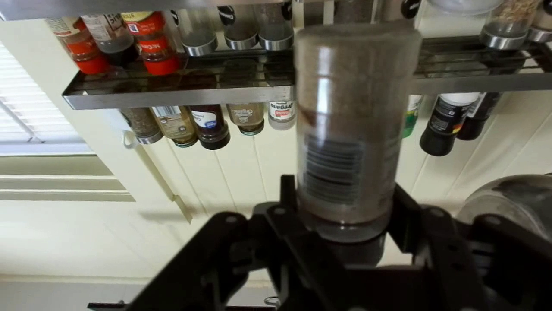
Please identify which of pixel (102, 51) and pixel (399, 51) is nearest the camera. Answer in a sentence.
Pixel (102, 51) and pixel (399, 51) differ in depth, and the closer of them is pixel (399, 51).
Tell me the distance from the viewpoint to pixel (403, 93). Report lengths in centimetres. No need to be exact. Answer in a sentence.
Relative to the camera, pixel (403, 93) sits at a depth of 11 cm.
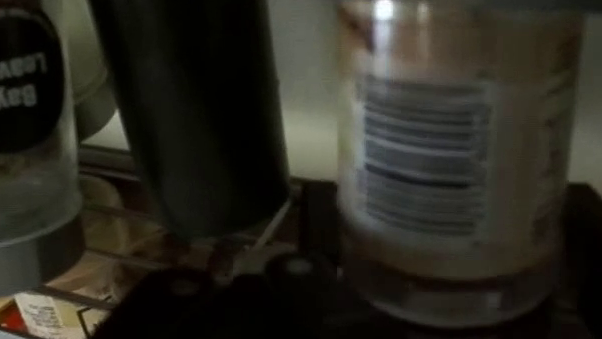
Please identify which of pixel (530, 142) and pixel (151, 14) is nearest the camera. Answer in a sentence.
Pixel (530, 142) and pixel (151, 14) differ in depth, and the closer of them is pixel (530, 142).
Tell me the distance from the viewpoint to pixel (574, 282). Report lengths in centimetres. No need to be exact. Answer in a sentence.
Relative to the camera, pixel (574, 282) sits at a depth of 15 cm.
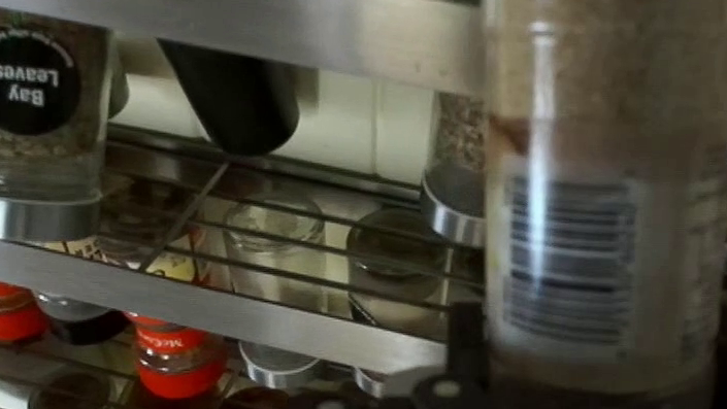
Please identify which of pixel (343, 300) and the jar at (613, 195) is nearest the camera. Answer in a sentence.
Pixel (343, 300) and the jar at (613, 195) differ in depth, and the closer of them is the jar at (613, 195).
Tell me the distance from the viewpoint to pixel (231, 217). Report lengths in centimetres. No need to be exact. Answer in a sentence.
Relative to the camera, pixel (231, 217) sits at a depth of 33 cm.
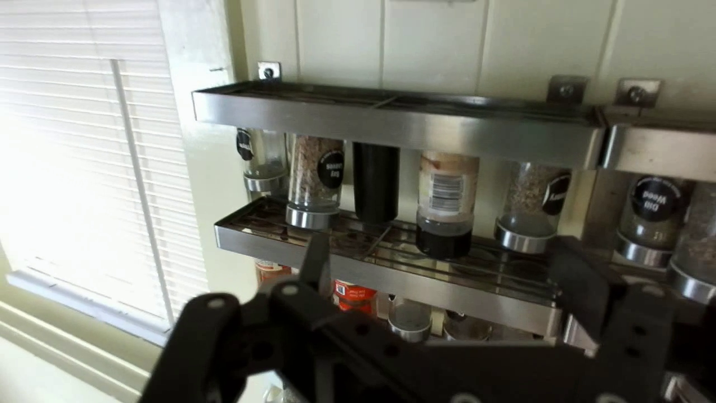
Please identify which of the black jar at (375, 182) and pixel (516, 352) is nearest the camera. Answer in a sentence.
The black jar at (375, 182) and pixel (516, 352) differ in depth, and the closer of them is pixel (516, 352).
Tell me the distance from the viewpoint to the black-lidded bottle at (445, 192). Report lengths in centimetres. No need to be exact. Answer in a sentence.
Relative to the camera, the black-lidded bottle at (445, 192) sits at a depth of 29 cm.
